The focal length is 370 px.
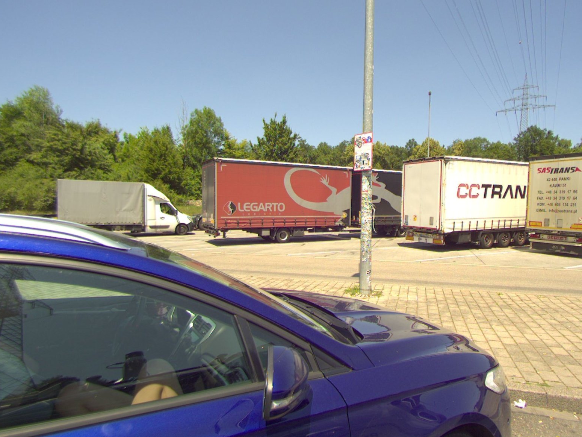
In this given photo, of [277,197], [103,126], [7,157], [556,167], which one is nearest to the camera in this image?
[556,167]

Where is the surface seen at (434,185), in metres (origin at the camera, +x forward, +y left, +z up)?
(15.66, -6.25, 1.38)

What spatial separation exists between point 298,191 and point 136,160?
27.3 metres

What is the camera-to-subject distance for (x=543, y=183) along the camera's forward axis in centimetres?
1497

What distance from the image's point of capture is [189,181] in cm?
4139

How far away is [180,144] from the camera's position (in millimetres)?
45830

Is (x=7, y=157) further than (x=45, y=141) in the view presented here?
Yes

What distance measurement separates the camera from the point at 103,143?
45310mm

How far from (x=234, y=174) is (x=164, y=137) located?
99.6 feet

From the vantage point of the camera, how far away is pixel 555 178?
570 inches

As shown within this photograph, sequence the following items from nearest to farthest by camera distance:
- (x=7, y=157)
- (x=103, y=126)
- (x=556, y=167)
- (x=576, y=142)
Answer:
(x=556, y=167), (x=576, y=142), (x=7, y=157), (x=103, y=126)

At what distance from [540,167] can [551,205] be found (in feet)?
5.32

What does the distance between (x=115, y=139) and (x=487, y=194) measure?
4521 centimetres

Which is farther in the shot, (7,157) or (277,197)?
(7,157)

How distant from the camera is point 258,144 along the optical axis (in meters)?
47.5

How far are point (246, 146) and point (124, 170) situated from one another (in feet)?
47.2

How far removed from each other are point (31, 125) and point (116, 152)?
8888mm

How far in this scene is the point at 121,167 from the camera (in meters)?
40.3

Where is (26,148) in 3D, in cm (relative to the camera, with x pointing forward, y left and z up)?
(4562, 3070, 778)

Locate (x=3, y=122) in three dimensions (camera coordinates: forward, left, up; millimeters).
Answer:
(45276, 32971, 10575)

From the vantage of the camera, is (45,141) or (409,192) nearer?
(409,192)

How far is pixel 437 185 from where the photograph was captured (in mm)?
15150

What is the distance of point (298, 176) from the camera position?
64.1 feet
